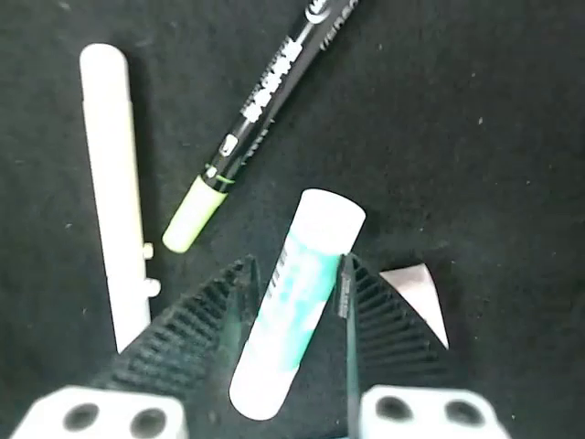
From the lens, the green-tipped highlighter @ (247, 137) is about 124 millimeters away.
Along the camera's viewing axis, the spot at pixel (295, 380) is 166 millimeters out.
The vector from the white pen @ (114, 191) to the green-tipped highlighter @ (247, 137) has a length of 45 millimeters.
